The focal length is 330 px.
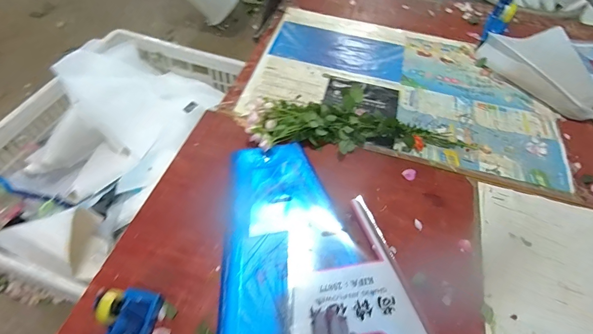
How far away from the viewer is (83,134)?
4.324 ft

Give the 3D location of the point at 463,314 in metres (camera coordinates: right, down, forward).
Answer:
(0.308, 0.272, 0.610)

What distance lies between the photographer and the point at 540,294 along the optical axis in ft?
2.10

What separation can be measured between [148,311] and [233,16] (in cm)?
233.1

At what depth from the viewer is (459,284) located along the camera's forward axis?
642 millimetres

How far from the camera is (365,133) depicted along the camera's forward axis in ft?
2.75

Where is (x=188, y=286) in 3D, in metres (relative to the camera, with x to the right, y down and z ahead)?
(-0.199, 0.219, 0.607)

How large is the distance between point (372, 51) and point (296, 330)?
2.865 ft

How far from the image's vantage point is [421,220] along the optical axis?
720mm

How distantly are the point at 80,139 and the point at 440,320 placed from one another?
1376 mm

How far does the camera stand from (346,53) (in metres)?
1.07

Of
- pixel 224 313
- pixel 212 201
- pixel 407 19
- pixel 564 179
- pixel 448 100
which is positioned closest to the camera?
pixel 224 313

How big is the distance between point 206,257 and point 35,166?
1003 millimetres

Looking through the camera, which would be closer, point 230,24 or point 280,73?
point 280,73

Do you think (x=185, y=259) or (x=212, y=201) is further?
(x=212, y=201)

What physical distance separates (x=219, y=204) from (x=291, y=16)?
791 millimetres

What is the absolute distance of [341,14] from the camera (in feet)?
4.04

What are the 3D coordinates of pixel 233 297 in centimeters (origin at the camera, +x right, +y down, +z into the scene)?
(-11.4, 23.5, 59.6)

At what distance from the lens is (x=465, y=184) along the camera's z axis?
0.78m

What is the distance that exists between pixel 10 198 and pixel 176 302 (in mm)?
1097

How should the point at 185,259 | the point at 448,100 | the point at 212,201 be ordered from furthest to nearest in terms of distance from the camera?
the point at 448,100
the point at 212,201
the point at 185,259

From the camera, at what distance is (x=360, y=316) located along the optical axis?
59.2cm

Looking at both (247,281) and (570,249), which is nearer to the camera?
(247,281)
